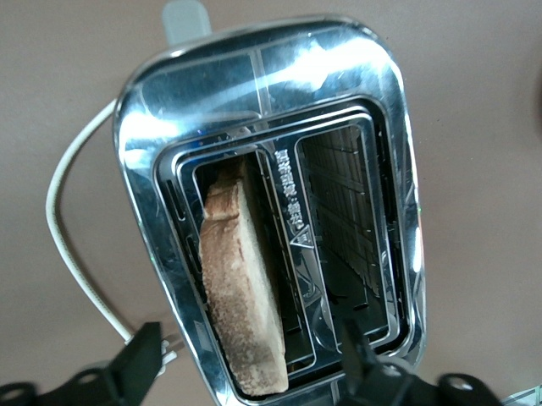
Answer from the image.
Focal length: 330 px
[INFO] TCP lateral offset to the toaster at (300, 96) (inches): right by 0.9
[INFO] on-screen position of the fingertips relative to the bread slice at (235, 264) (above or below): below
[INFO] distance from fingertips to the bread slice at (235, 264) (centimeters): 5.1
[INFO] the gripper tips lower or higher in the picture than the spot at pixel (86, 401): higher
